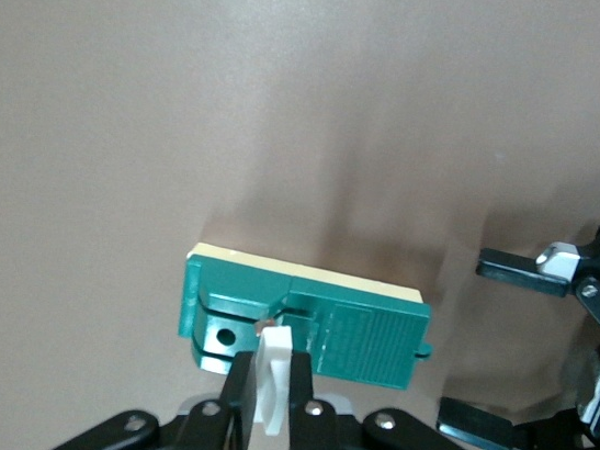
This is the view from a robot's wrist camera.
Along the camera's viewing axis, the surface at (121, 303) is 9 inches out.
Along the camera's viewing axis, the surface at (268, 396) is 6 inches out.
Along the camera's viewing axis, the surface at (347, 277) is 8 inches out.
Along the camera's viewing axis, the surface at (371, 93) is 7 inches out.
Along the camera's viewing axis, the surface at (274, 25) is 7 inches out.
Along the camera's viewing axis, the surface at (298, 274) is 8 inches out.
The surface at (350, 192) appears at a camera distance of 8 inches.
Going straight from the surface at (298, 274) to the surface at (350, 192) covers 2 inches.
